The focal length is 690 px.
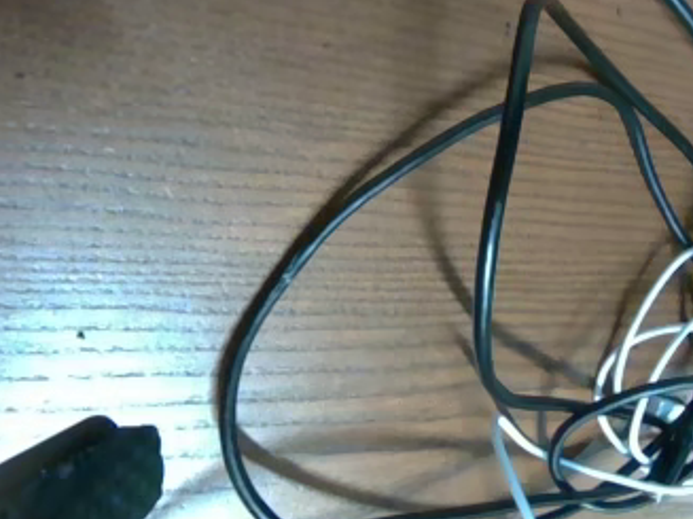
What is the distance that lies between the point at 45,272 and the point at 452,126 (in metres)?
0.114

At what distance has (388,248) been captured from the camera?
209mm

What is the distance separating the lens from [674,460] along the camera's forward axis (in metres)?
0.269

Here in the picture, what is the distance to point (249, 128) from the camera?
18.3 centimetres

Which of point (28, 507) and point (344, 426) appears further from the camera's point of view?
point (344, 426)

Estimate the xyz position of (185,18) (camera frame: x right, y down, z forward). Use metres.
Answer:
(-0.038, -0.058, 0.170)

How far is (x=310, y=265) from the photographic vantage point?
0.660 ft

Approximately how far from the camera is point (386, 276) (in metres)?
0.212

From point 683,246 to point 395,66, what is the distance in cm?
14.3

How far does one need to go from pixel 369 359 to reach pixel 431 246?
40 millimetres

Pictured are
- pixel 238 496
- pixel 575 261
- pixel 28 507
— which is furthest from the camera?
pixel 575 261

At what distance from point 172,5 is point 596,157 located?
14.4 cm

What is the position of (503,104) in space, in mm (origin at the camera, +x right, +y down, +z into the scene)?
(49, -48, 207)

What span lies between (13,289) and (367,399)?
103mm

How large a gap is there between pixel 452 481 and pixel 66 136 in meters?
0.166

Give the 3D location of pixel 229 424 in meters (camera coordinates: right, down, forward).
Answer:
(-0.031, 0.045, 0.202)

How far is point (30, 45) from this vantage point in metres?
0.161

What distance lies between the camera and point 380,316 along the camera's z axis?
215mm

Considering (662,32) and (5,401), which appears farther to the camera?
(662,32)

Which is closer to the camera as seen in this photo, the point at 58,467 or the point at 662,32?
the point at 58,467

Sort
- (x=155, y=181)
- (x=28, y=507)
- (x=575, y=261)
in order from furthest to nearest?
1. (x=575, y=261)
2. (x=155, y=181)
3. (x=28, y=507)

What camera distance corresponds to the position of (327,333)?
0.688ft

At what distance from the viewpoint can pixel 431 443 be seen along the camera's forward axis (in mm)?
237
